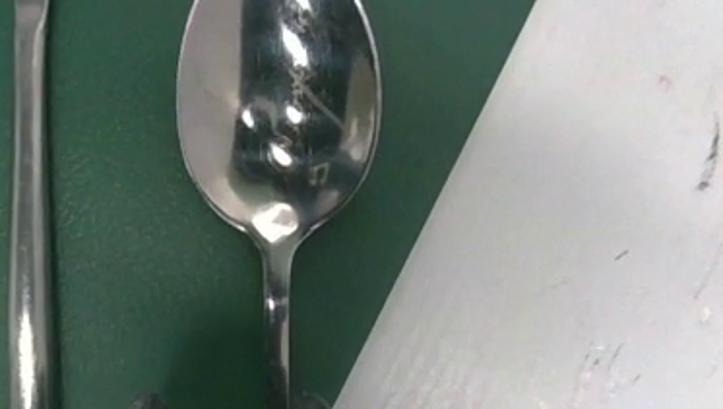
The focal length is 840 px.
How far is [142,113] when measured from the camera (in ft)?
0.52

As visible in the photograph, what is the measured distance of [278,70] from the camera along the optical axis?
0.492 feet

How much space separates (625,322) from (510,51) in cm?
5.6

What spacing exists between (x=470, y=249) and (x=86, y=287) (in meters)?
0.07

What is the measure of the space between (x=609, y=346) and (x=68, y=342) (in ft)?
0.34

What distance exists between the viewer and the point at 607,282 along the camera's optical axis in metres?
0.17

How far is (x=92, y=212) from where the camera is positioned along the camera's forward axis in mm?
156

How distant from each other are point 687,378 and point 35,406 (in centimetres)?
12.4

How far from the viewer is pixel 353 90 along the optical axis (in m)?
0.15

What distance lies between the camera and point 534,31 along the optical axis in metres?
0.17

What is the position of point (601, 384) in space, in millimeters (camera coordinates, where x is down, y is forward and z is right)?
(35, 165, 45)

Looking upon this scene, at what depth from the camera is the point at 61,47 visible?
0.518ft

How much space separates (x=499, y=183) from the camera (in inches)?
6.51

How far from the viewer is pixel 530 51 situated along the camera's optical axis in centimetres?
16.8

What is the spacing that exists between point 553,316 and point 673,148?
3.9 centimetres

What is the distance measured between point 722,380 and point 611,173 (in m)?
0.04

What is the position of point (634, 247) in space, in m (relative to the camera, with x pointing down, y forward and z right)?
(0.009, 0.167, 0.051)

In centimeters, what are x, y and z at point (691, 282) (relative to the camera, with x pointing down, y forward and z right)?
(1.5, 16.8, 6.1)
